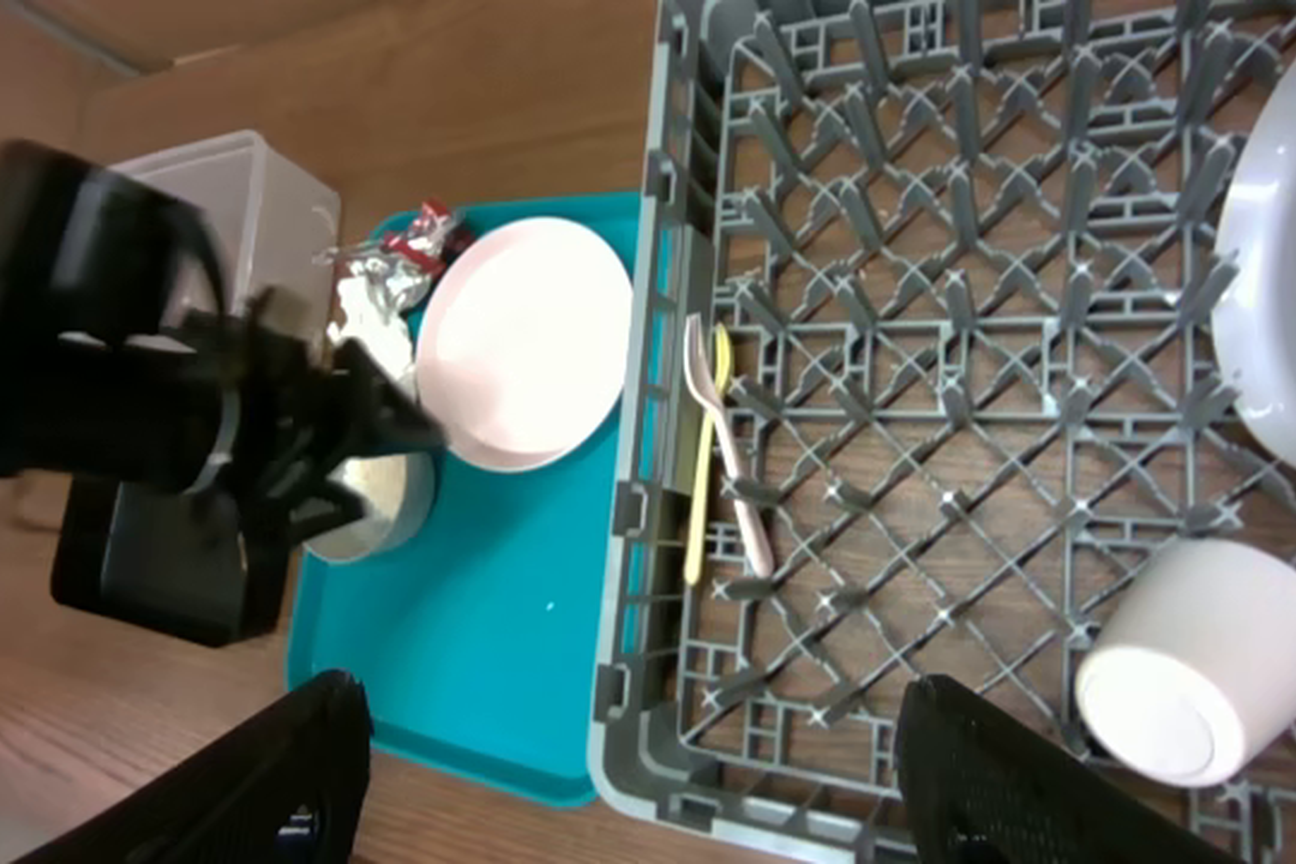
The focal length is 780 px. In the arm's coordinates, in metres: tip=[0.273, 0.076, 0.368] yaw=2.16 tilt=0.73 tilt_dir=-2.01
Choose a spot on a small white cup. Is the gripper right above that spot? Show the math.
Small white cup: at (1218, 656)
Spot straight below the gripper: (916, 602)
Error right in the image ≈ 0.113 m
Error up in the image ≈ -0.013 m
Image right, in the arm's axes = (cos(yaw), sin(yaw)) = (cos(2.16), sin(2.16)) = (-0.556, 0.831)
Image up, in the arm's axes = (-sin(yaw), cos(yaw)) = (-0.831, -0.556)
Move = error right × image right + error up × image up = 0.113 × (-0.556, 0.831) + (-0.013) × (-0.831, -0.556) = (-0.052, 0.101) m
Goal = tip + move = (0.273, 0.076) + (-0.052, 0.101) = (0.221, 0.177) m
Distance to move = √((-0.052)² + 0.101²) = 0.114 m
Lined up (within 0.02 m)? 0.114 ≥ 0.02, so no
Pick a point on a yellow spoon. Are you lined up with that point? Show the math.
Yellow spoon: at (721, 334)
Spot straight below the gripper: (916, 602)
Error right in the image ≈ -0.103 m
Error up in the image ≈ 0.160 m
Image right, in the arm's axes = (cos(yaw), sin(yaw)) = (cos(2.16), sin(2.16)) = (-0.556, 0.831)
Image up, in the arm's axes = (-sin(yaw), cos(yaw)) = (-0.831, -0.556)
Move = error right × image right + error up × image up = -0.103 × (-0.556, 0.831) + 0.160 × (-0.831, -0.556) = (-0.076, -0.175) m
Goal = tip + move = (0.273, 0.076) + (-0.076, -0.175) = (0.197, -0.099) m
Distance to move = √((-0.076)² + (-0.175)²) = 0.191 m
Lined up (within 0.02 m)? 0.191 ≥ 0.02, so no
